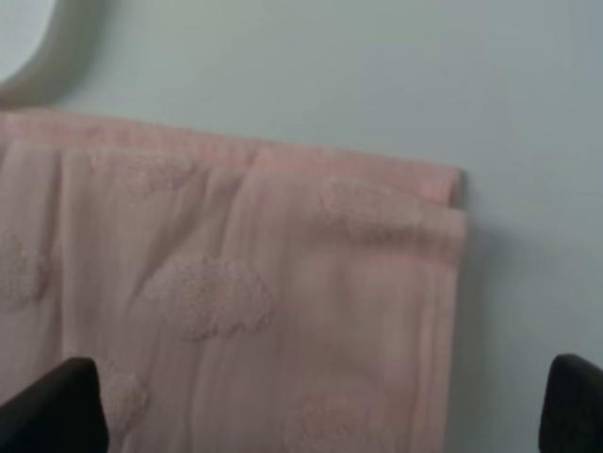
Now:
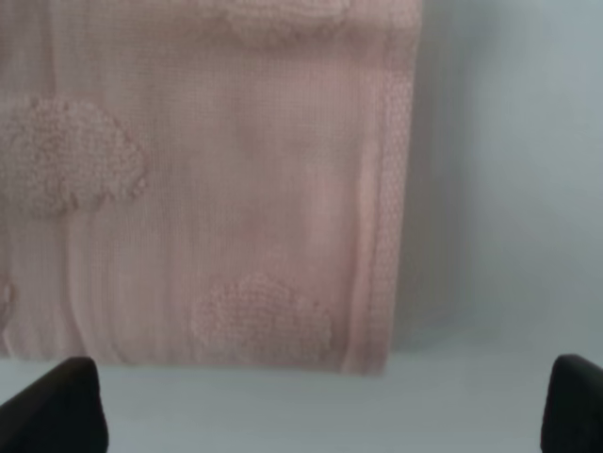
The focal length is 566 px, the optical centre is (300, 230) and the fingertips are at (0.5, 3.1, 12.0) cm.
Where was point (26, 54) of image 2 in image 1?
[208, 229]
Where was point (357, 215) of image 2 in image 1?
[418, 358]
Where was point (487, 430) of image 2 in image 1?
out of view
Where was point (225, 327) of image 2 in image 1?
[311, 439]
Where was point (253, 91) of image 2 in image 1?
[353, 267]
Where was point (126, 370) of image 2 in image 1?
out of view
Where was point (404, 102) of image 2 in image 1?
[452, 284]
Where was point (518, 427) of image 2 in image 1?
out of view
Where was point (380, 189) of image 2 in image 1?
[434, 340]
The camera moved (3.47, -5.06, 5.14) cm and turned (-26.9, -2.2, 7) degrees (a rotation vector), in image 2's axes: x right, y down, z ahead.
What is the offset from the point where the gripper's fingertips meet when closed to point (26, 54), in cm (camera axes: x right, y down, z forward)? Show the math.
Match in image 1: (208, 229)
Lens distortion: small
Corrected for the turn = (208, 229) rotated by (26.9, 2.2, -7) degrees = (204, -45)
Disparity in x = 204 - 26 = 178 px
Pixels from centre = 204 - 300 = -96 px
Depth = (focal length * move right - pixels from centre * move ahead) / disparity = (566 * 3.47 - (-96) * 5.14) / 178 = (1964.02 - (-493.44)) / 178 = 2457.46 / 178 = 13.8 cm
Right of the camera = (x - centre x) * depth / focal length = (26 - 300) * 13.8 / 566 = -6.7 cm
Down from the camera = (y - centre y) * depth / focal length = (54 - 230) * 13.8 / 566 = -4.3 cm
Offset = (right, down, depth) - fingertips = (-6.7, -4.3, 13.8) - (0.5, 3.1, 12.0) = (-7.2, -7.4, 1.8) cm
Would the fingertips close on that exact spot? no
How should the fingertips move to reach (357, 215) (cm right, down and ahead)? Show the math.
Match in image 1: (418, 358)
Lens distortion: small
Corrected for the turn = (418, 358) rotated by (26.9, 2.2, -7) degrees = (441, 70)
Disparity in y = 70 - 215 = -145 px
Pixels from centre = 70 - 230 = -160 px
Depth = (focal length * move down - pixels from centre * move ahead) / disparity = (566 * (-5.06) - (-160) * 5.14) / (-145) = (-2863.96 - (-822.4)) / (-145) = -2041.56 / (-145) = 14.1 cm
Right of the camera = (x - centre x) * depth / focal length = (357 - 300) * 14.1 / 566 = 1.4 cm
Down from the camera = (y - centre y) * depth / focal length = (215 - 230) * 14.1 / 566 = -0.4 cm
Offset = (right, down, depth) - fingertips = (1.4, -0.4, 14.1) - (0.5, 3.1, 12.0) = (0.9, -3.5, 2.1) cm
Would the fingertips close on that exact spot? no
